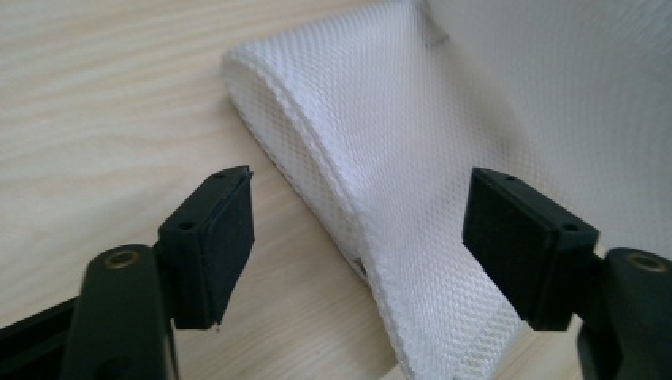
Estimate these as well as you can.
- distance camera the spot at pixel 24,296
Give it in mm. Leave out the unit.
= 124
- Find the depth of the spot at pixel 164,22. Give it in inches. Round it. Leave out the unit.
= 7
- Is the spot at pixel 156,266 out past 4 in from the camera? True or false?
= false
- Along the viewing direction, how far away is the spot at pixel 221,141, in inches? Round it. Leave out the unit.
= 6
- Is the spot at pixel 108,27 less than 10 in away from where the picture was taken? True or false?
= true
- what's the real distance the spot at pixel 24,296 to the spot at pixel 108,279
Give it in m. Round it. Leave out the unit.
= 0.09
